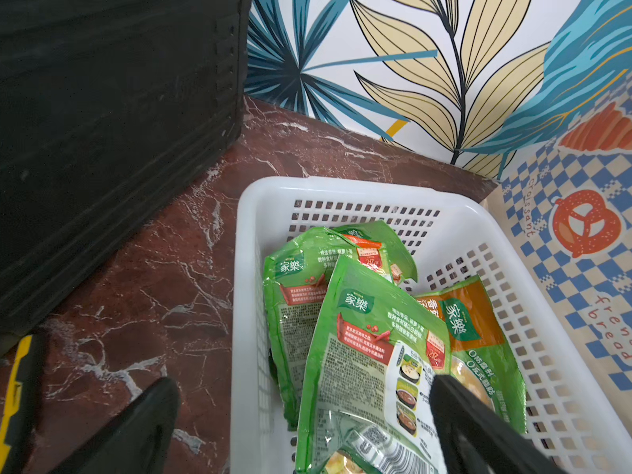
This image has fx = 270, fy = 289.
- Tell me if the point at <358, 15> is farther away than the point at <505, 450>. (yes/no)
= Yes.
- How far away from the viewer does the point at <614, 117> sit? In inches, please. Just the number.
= 8.9
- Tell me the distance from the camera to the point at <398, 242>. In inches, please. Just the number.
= 11.0
